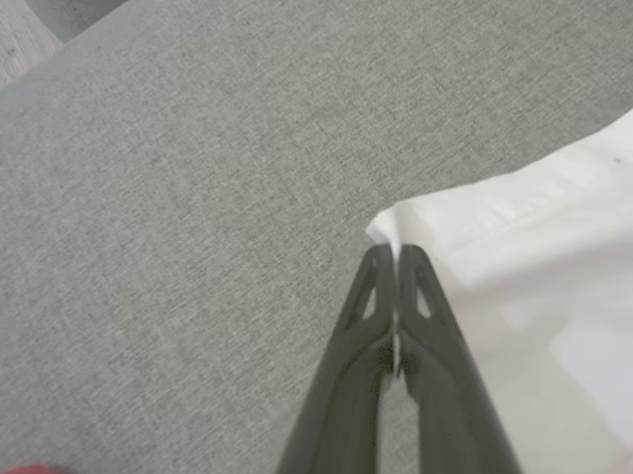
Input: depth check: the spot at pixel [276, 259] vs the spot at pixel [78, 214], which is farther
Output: spot at pixel [78, 214]
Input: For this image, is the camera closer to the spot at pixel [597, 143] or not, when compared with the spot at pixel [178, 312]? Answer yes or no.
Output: Yes
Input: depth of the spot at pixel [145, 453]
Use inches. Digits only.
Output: 6.3
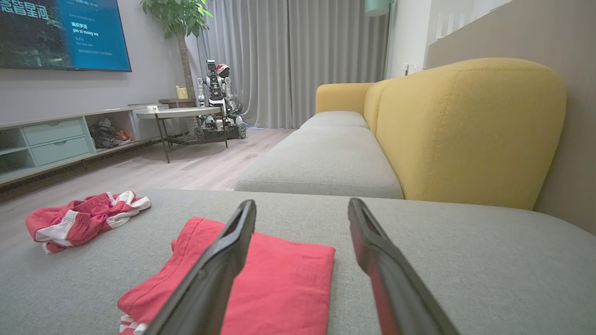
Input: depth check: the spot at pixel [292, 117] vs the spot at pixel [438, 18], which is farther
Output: spot at pixel [292, 117]
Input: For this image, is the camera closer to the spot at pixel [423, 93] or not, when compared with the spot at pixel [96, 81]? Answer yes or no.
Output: Yes
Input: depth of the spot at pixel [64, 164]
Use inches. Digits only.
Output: 67.9
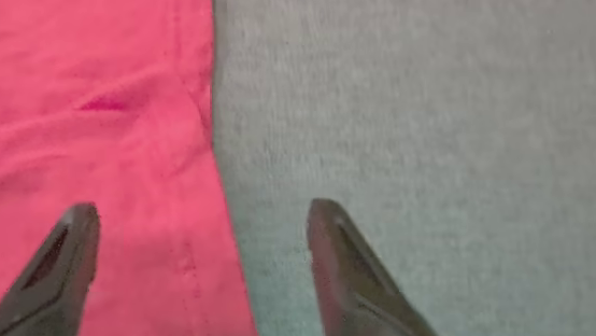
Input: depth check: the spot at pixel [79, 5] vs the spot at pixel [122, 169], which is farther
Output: spot at pixel [79, 5]
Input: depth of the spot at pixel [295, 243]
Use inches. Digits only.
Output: 6.4
